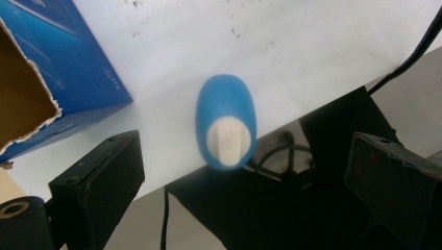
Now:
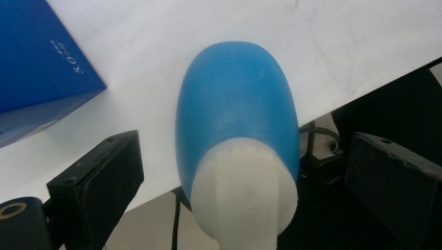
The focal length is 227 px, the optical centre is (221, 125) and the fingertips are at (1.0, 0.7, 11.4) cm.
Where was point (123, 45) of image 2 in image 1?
[147, 72]
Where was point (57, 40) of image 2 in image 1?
[106, 67]
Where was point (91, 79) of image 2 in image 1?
[124, 94]
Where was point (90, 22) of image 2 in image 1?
[125, 56]
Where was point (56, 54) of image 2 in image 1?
[105, 77]
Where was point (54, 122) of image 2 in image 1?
[93, 125]
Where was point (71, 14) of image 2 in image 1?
[112, 50]
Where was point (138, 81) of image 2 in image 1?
[156, 97]
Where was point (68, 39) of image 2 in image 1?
[110, 66]
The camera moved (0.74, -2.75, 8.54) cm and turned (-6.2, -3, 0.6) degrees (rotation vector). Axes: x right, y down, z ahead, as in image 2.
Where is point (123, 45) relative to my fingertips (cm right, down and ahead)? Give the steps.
Same point in image 1: (147, 72)
Lens distortion: small
With the camera's turn undone = (147, 72) rotated by (6.2, 3, -0.6) degrees = (157, 47)
Parallax in x = 157 − 123 = 34 px
Pixels from centre = 157 − 221 = -64 px
Depth = (focal length × move right − pixels from centre × move ahead) / parallax = (227 × 0.74 − (-64) × 8.54) / 34 = (167.98 − (-546.56)) / 34 = 714.54 / 34 = 21.0 cm
Right of the camera = (x − centre x) × depth / focal length = (123 − 221) × 21.0 / 227 = -9.1 cm
Down from the camera = (y − centre y) × depth / focal length = (45 − 125) × 21.0 / 227 = -7.4 cm
From the fingertips = (right, down, depth) − fingertips = (-9.1, -7.4, 21.0) − (1.0, 0.7, 11.4) = (-10.1, -8.1, 9.6) cm
Between the fingers? no
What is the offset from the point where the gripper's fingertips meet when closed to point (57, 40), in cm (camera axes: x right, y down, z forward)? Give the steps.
Same point in image 1: (106, 67)
Lens distortion: small
With the camera's turn undone = (106, 67) rotated by (6.2, 3, -0.6) degrees = (116, 43)
Parallax in x = 116 − 57 = 59 px
Pixels from centre = 116 − 221 = -105 px
Depth = (focal length × move right − pixels from centre × move ahead) / parallax = (227 × 0.74 − (-105) × 8.54) / 59 = (167.98 − (-896.7)) / 59 = 1064.68 / 59 = 18.0 cm
Right of the camera = (x − centre x) × depth / focal length = (57 − 221) × 18.0 / 227 = -13.0 cm
Down from the camera = (y − centre y) × depth / focal length = (40 − 125) × 18.0 / 227 = -6.7 cm
From the fingertips = (right, down, depth) − fingertips = (-13.0, -6.7, 18.0) − (1.0, 0.7, 11.4) = (-14.0, -7.4, 6.6) cm
Between the fingers? no
